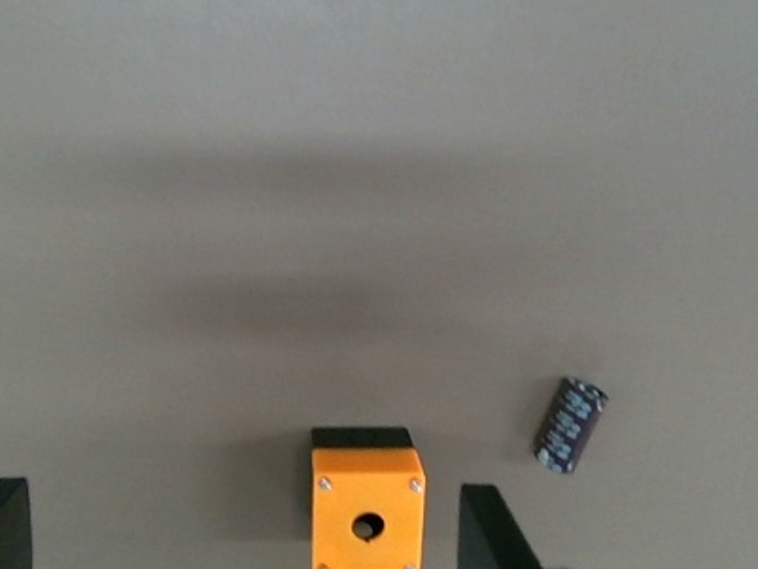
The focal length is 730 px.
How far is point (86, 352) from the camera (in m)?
0.507
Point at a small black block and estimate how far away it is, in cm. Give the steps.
Pixel: (569, 428)
Edges: (546, 467), (588, 382)
Size in pixels = sqrt((588 - 546)^2 + (467 - 382)^2) = 95 px
True size ≈ 6.7 cm
Depth = focal length * true size / size in pixels = 730 * 6.7 / 95 = 51.5 cm
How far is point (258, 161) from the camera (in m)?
0.477
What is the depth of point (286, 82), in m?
0.465
